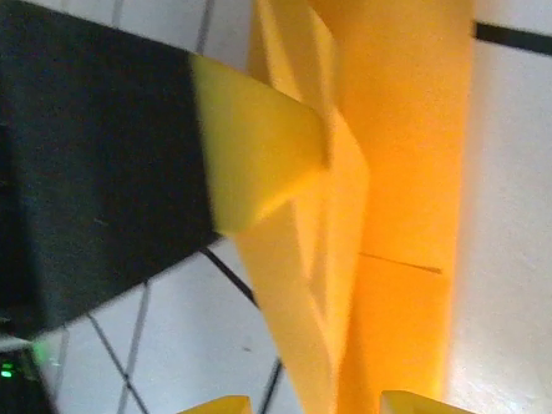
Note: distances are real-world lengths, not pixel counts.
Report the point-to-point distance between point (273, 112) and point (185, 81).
0.8 inches
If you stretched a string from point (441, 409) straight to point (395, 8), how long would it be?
4.0 inches
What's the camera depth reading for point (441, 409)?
3.0 inches
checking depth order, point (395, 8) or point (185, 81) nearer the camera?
point (185, 81)
